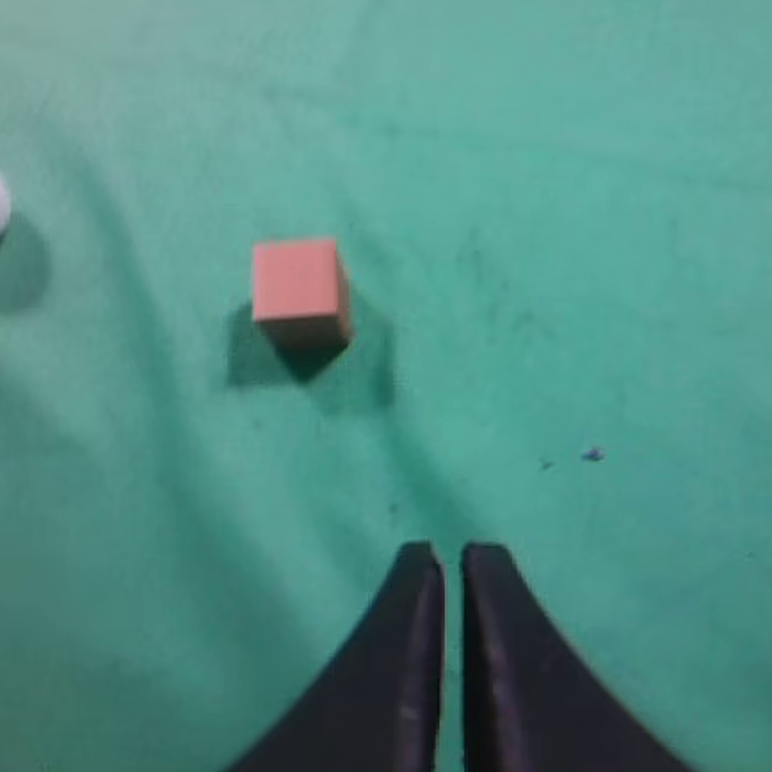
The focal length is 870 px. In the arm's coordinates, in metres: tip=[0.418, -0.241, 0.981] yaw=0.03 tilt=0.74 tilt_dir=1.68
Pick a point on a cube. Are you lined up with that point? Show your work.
Cube: at (301, 299)
Spot straight below the gripper: (477, 600)
Gap right in the image ≈ -0.060 m
Gap up in the image ≈ 0.104 m
Image right, in the arm's axes = (cos(yaw), sin(yaw)) = (cos(0.03), sin(0.03)) = (1.000, 0.030)
Image up, in the arm's axes = (-sin(yaw), cos(yaw)) = (-0.030, 1.000)
Move = gap right · image right + gap up · image up = -0.060 · (1.000, 0.030) + 0.104 · (-0.030, 1.000) = (-0.063, 0.102) m
Goal = tip + move = (0.418, -0.241) + (-0.063, 0.102) = (0.355, -0.139) m
Distance to move = √((-0.063)² + 0.102²) = 0.120 m
Lined up (within 0.02 m)? 0.120 ≥ 0.02, so no
